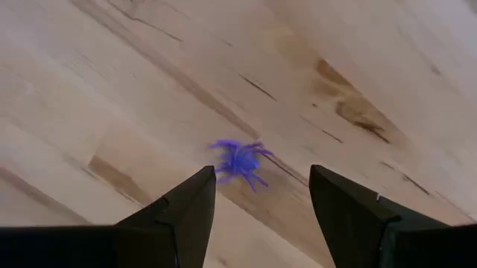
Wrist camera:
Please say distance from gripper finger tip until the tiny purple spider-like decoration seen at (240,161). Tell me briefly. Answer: roughly 21mm
